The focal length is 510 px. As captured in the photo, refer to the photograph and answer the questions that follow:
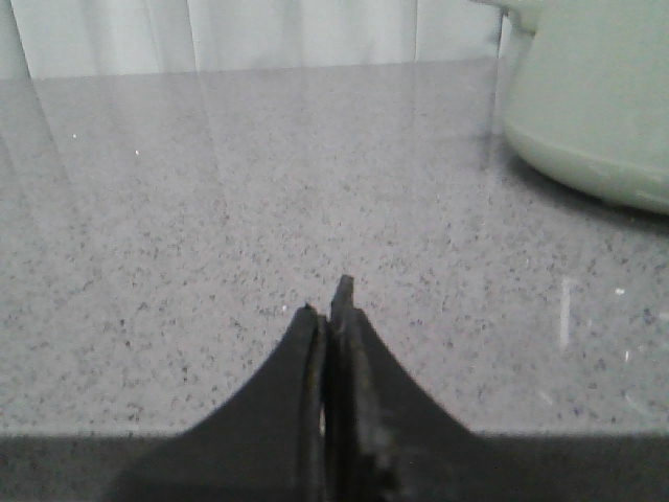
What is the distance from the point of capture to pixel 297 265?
28.0 centimetres

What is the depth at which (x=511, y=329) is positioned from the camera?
222 millimetres

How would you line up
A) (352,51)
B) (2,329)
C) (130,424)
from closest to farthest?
(130,424)
(2,329)
(352,51)

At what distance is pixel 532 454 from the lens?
6.89 inches

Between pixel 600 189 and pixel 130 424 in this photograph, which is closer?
pixel 130 424

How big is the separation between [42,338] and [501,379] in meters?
0.202

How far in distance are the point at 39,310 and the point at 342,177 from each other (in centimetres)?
21.4

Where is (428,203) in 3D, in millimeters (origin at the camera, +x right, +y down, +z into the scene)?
(61, -16, 337)

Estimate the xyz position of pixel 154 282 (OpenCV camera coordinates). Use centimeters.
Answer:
(-9.6, 2.9, 27.2)

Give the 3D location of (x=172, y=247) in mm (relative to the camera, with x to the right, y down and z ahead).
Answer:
(-97, 12, 305)

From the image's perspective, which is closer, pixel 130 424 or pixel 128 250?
pixel 130 424

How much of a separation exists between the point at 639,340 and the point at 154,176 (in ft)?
1.135

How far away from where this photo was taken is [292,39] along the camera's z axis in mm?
744

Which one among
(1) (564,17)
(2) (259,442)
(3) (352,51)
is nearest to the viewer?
(2) (259,442)

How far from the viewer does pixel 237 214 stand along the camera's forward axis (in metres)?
0.339

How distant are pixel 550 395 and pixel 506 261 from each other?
9.2 cm

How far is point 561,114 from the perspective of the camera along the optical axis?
29.9 centimetres

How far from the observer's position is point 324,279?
0.266 meters

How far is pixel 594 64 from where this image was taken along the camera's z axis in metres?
0.275

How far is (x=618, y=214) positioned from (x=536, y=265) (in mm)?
81

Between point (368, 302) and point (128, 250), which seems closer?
point (368, 302)

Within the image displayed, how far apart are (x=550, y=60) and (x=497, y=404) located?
208mm

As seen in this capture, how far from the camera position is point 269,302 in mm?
250
